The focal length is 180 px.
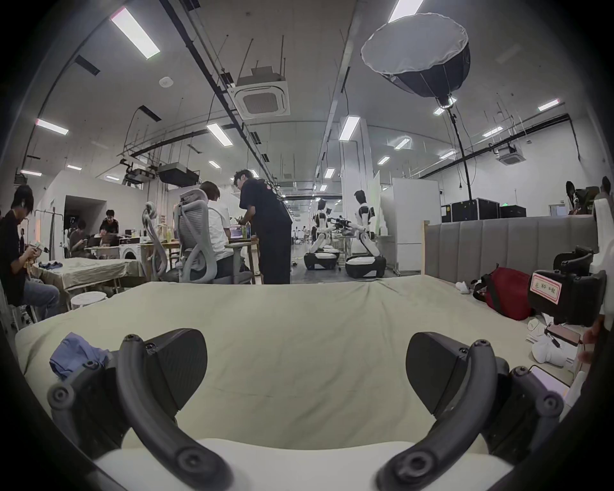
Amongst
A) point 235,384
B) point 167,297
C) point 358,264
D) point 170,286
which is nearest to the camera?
point 235,384

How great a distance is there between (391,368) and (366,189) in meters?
6.26

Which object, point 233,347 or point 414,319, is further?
point 414,319

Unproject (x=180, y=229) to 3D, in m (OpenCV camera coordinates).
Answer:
(-0.957, -0.128, 1.160)

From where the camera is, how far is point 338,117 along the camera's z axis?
525.3 centimetres

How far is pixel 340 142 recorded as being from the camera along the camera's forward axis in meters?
5.96

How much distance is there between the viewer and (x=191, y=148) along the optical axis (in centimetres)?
563.8

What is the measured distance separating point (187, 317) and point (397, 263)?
10.741 ft

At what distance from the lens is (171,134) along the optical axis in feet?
14.21

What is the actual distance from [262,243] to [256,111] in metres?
2.98

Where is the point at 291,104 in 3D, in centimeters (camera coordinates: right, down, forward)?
(-51.6, -443.4, 458.6)

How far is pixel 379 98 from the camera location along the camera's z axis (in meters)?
4.12

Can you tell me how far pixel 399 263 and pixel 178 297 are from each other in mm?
3284

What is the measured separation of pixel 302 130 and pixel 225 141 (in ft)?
10.49

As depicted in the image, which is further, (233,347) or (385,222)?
(385,222)

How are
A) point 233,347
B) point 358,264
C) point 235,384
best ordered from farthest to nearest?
point 358,264, point 233,347, point 235,384

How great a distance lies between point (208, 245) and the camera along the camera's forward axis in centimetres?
112.9

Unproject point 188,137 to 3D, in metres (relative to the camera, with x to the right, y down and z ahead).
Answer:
(-3.473, -3.175, 3.951)

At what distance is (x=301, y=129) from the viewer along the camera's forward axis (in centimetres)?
595.6

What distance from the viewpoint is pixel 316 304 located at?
29.52 inches

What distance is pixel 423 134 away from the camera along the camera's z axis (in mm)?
5680

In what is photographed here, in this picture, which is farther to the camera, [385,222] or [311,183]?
[311,183]

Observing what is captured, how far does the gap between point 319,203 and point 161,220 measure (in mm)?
6290
